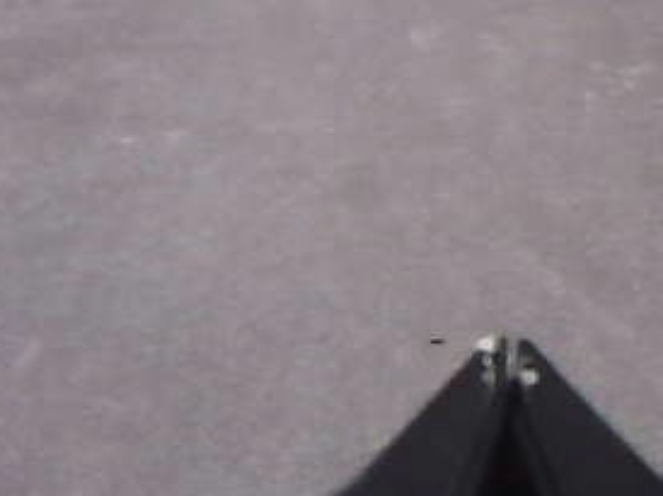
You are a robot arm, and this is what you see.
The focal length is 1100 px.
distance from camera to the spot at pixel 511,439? around 111mm
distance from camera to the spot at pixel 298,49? around 465mm
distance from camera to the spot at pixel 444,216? around 357mm
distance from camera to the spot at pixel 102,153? around 412mm
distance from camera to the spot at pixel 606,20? around 457mm
